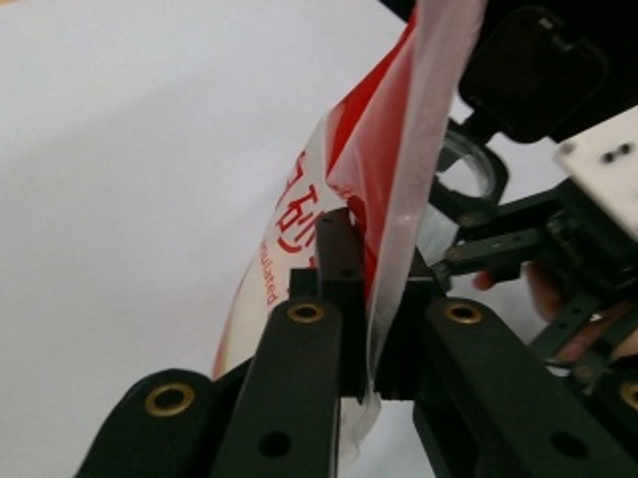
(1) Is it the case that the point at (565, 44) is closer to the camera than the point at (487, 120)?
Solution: Yes
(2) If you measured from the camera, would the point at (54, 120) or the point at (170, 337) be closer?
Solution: The point at (170, 337)
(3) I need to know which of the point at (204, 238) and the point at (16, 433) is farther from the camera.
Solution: The point at (204, 238)
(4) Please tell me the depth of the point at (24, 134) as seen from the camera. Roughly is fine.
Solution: Approx. 0.27 m
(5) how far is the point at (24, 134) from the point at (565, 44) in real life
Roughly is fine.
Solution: Approx. 0.34 m
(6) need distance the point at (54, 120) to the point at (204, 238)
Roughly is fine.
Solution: Approx. 0.13 m
